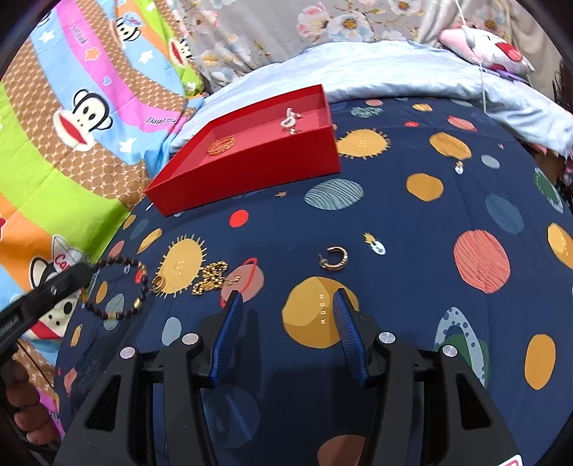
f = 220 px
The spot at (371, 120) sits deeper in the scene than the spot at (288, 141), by 3.4 in.
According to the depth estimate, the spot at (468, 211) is 5.1 in from the camera.
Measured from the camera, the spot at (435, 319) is 3.8 in away.
